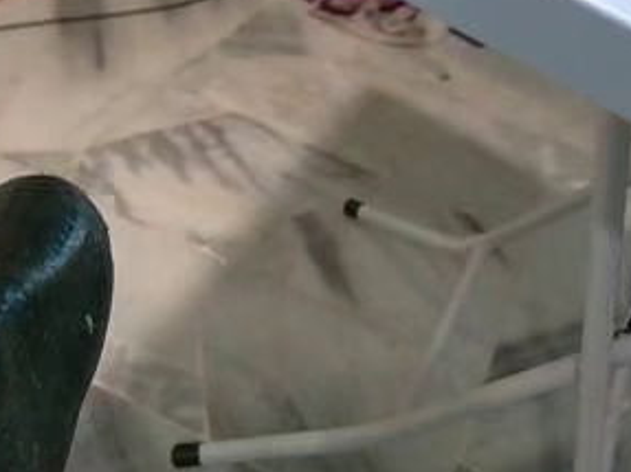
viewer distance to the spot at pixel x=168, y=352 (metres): 1.062
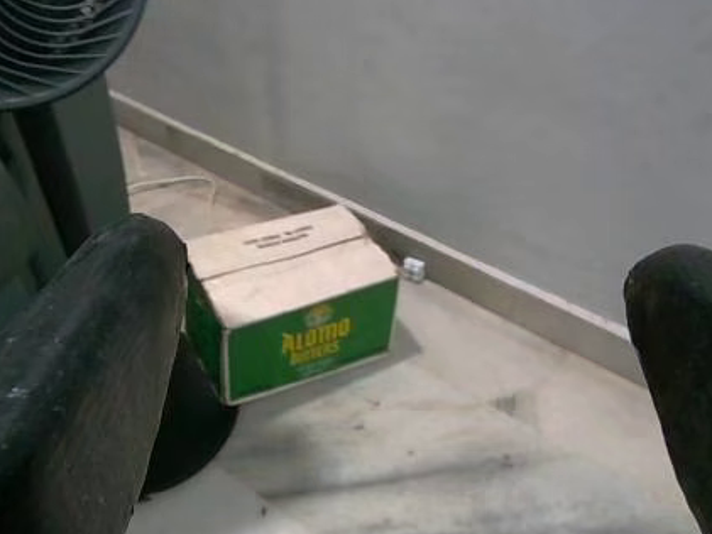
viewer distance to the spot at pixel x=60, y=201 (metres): 0.780
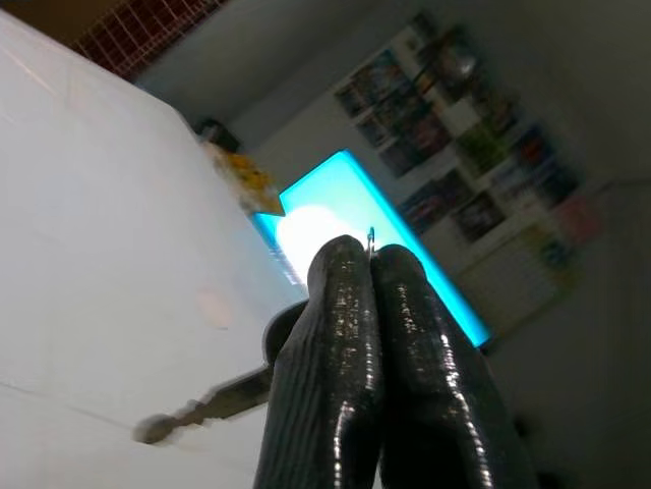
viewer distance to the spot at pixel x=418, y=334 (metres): 0.063
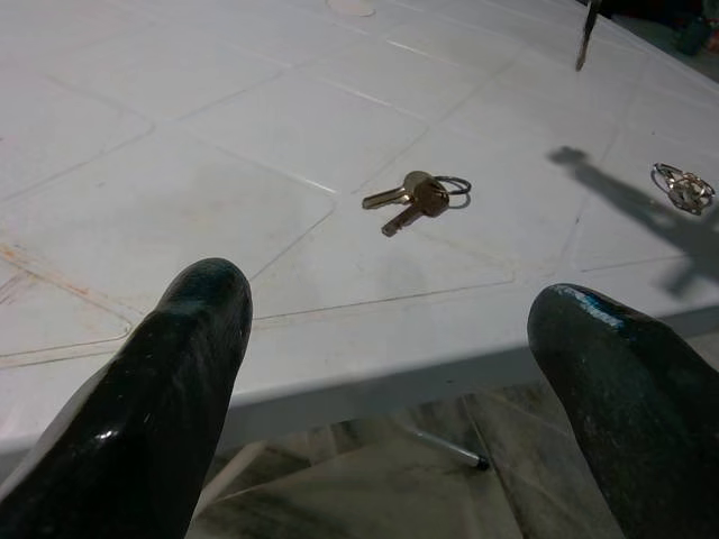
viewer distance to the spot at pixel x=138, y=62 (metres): 0.317
